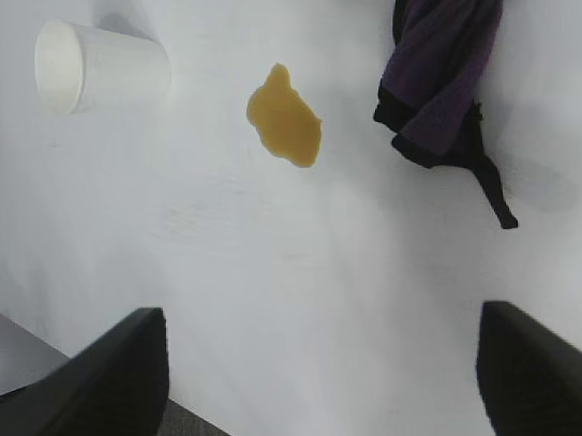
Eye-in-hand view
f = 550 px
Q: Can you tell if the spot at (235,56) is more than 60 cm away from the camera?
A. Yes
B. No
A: B
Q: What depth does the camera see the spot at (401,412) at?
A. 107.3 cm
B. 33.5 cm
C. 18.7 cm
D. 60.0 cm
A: B
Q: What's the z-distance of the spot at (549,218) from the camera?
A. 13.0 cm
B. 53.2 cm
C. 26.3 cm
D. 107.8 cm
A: C
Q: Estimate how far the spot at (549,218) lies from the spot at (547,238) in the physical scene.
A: 1.0 cm
